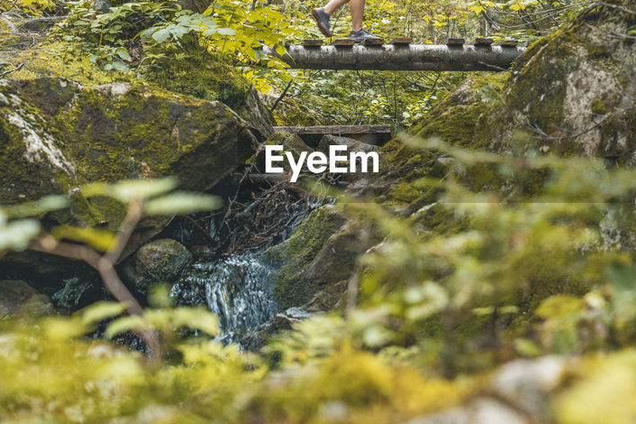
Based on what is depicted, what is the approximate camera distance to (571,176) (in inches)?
59.0

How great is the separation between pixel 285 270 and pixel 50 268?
214cm

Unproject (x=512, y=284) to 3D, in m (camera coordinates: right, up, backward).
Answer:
(0.52, -0.19, -1.45)

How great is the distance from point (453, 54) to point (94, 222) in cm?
533

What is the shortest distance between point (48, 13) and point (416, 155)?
27.1 ft

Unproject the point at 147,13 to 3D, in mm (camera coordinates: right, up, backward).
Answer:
(-1931, 2320, -6664)

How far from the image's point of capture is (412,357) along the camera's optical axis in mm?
1786

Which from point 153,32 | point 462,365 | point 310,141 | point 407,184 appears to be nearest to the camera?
point 462,365

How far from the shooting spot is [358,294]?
420cm

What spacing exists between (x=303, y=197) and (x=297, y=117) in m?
2.90

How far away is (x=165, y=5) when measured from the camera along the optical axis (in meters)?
6.86

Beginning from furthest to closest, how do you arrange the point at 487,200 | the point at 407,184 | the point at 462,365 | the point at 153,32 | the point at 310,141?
the point at 310,141 > the point at 153,32 > the point at 407,184 > the point at 487,200 > the point at 462,365

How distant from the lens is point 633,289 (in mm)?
1287

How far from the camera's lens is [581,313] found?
4.54 feet

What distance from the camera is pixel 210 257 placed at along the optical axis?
262 inches

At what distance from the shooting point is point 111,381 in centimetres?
208

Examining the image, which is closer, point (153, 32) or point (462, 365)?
point (462, 365)

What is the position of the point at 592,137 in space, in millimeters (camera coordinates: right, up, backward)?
(1904, 513, -3573)

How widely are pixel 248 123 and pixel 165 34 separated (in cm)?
164

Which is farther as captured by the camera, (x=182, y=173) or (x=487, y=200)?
(x=182, y=173)

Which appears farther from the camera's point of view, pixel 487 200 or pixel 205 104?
pixel 205 104

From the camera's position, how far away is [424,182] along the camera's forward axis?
1973 mm

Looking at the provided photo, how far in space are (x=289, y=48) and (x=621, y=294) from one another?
7509 mm
